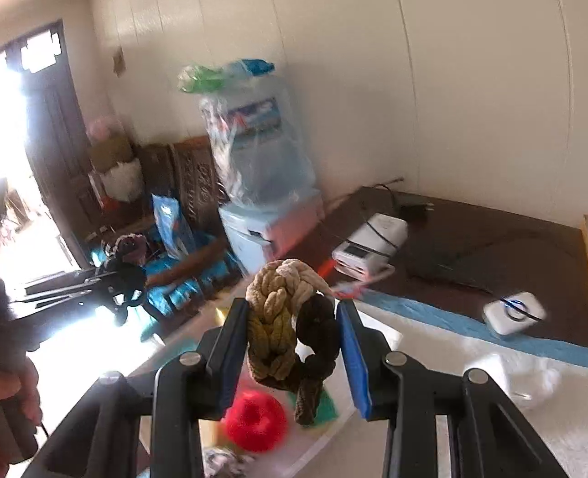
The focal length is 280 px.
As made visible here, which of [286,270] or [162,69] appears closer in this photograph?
[286,270]

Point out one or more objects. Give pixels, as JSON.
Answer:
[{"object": "tan-brown knotted rope toy", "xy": [289, 326]}]

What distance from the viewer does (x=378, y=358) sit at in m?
0.08

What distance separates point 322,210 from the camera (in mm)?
908

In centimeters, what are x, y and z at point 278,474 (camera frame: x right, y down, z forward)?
(-1.6, 24.5, 21.7)

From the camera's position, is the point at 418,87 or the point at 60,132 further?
the point at 60,132

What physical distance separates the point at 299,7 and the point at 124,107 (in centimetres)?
186.6

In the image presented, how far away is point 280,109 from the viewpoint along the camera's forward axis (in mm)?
709

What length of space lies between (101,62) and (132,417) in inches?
114.29

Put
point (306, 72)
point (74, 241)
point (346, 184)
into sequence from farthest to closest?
point (74, 241) > point (346, 184) > point (306, 72)

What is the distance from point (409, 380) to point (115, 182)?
88.25 inches

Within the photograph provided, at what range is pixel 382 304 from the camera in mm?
398

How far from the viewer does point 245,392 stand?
0.29 metres

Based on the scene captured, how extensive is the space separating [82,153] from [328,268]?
2709 mm

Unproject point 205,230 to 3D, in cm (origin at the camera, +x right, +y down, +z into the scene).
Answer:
(-43.6, -4.1, 133.4)

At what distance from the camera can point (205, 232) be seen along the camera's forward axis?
133.7 cm

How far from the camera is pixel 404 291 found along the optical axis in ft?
1.35

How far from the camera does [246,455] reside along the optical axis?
8.89 inches
